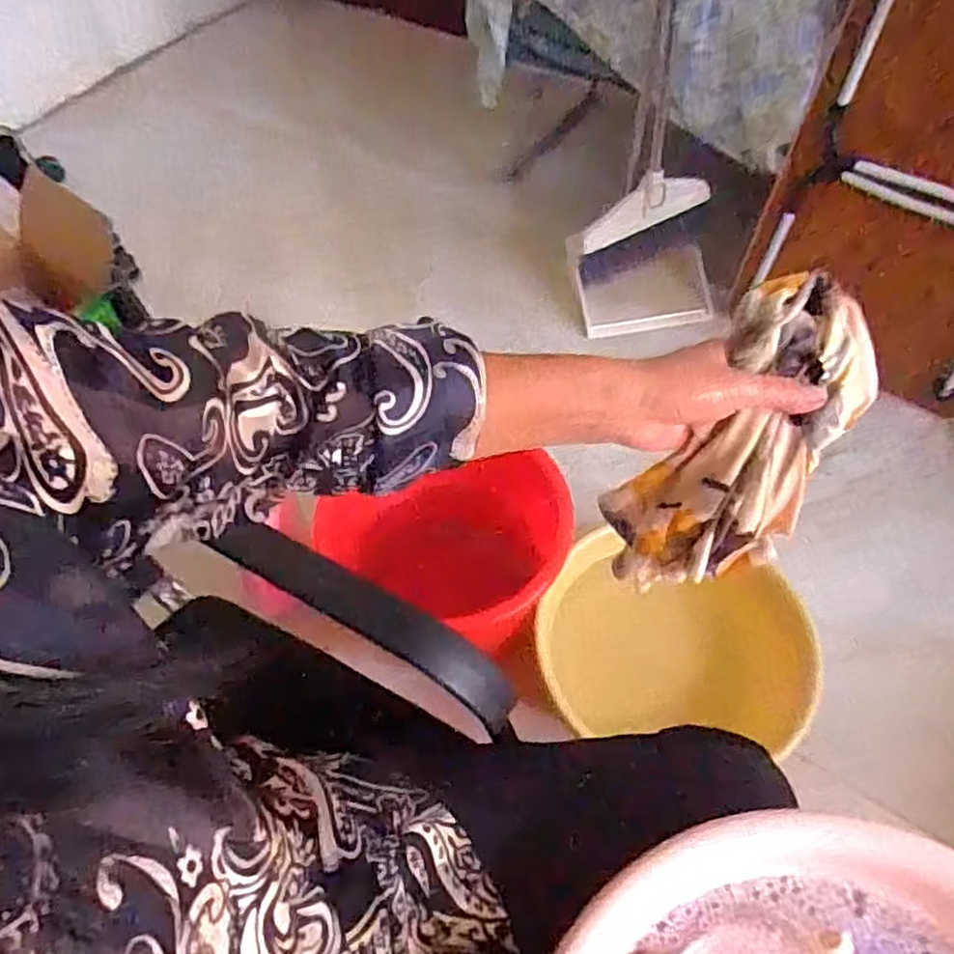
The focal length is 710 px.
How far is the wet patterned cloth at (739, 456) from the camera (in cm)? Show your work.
Edges: (849, 294), (640, 586)
True size: about 26.5 cm
Size in the image = sqrt((849 - 640)^2 + (586 - 294)^2) = 359 px
Distance from the camera = focal length * true size / size in the image = 710 * 26.5 / 359 = 52.4 cm
